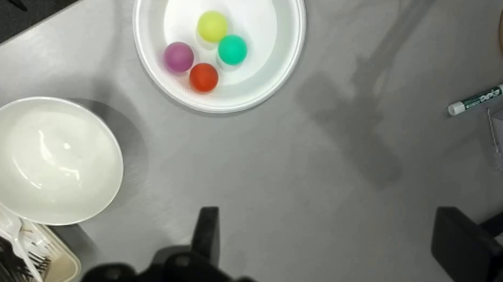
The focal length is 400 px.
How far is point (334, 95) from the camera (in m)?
0.600
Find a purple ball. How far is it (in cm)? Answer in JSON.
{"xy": [177, 52], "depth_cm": 50.7}
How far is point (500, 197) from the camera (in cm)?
71.9
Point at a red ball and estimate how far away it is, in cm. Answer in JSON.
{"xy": [204, 76], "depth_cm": 52.0}
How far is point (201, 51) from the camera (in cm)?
54.8
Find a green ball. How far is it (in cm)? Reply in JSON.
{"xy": [233, 51], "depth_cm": 51.8}
